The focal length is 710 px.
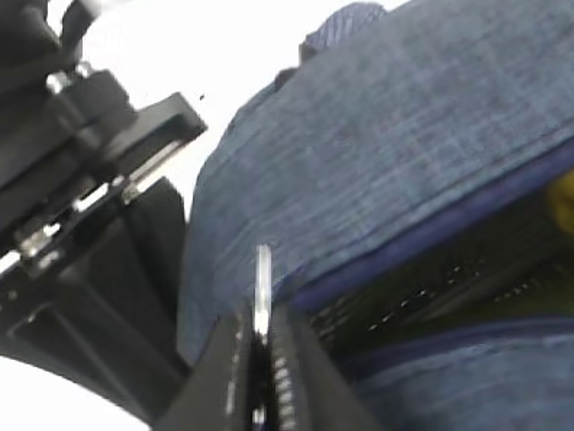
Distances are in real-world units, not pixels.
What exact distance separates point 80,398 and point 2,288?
20.8 cm

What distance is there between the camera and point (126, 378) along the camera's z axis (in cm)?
19.1

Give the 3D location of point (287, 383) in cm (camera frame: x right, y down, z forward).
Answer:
(0.0, 2.2, 9.2)

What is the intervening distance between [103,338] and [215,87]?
1.110 feet

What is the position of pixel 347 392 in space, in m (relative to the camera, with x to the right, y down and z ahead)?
(0.008, 0.022, 0.091)

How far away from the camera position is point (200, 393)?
0.293 ft

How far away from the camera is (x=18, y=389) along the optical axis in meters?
0.379

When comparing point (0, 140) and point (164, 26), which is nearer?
point (0, 140)

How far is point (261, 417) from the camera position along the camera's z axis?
10.3 centimetres

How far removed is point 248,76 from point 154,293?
1.085 ft

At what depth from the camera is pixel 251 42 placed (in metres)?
0.523

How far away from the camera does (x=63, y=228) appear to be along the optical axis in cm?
18.2

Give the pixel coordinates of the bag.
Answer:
(481, 87)

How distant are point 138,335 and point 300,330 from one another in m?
0.090

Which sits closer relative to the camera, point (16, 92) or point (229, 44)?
point (16, 92)

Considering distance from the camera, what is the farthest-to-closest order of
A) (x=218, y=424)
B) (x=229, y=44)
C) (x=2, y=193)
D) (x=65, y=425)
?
1. (x=229, y=44)
2. (x=65, y=425)
3. (x=2, y=193)
4. (x=218, y=424)

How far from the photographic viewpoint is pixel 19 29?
178 mm

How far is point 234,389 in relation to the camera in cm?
9.0
